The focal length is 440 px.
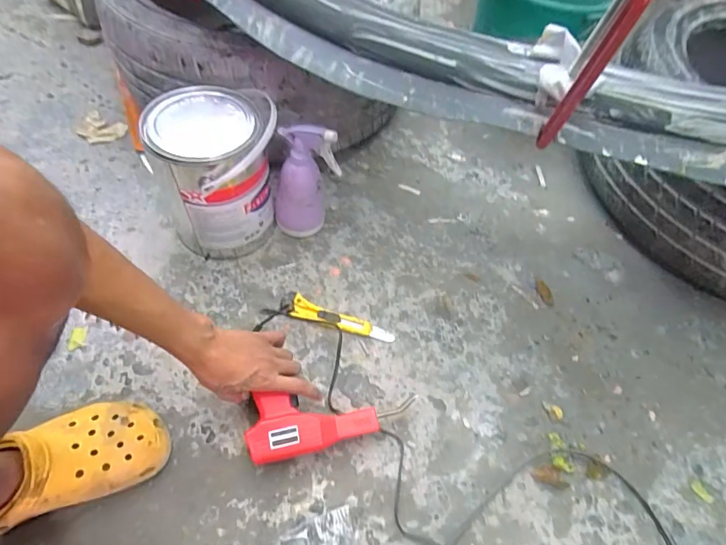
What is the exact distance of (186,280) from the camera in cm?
68.9

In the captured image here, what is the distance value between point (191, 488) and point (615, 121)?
67.2cm

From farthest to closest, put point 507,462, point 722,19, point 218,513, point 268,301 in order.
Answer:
point 722,19, point 268,301, point 507,462, point 218,513

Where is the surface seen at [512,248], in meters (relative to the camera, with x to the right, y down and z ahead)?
(0.269, -0.044, 0.795)

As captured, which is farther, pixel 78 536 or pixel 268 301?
pixel 268 301

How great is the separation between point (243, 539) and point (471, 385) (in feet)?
1.17

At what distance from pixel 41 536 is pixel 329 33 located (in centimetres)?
69.3

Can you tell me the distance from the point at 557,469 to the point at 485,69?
0.52m

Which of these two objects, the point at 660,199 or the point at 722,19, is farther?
the point at 722,19

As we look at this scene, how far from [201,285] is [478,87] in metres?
0.49

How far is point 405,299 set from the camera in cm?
71.5

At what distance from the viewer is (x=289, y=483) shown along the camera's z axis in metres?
0.55

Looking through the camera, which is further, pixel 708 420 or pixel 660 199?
pixel 660 199

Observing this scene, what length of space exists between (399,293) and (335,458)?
0.893 ft

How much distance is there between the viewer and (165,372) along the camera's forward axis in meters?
0.61

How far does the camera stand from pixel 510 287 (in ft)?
2.46

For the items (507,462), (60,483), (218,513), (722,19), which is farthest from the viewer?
(722,19)

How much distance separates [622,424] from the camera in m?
0.63

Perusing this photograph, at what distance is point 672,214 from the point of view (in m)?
0.73

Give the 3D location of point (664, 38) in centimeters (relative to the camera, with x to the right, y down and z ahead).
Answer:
(52.6, -40.8, 76.8)

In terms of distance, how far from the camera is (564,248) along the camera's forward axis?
0.81 metres

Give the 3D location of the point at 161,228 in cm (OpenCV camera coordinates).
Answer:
(-33.8, -7.3, 73.9)

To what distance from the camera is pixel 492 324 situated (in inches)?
27.73
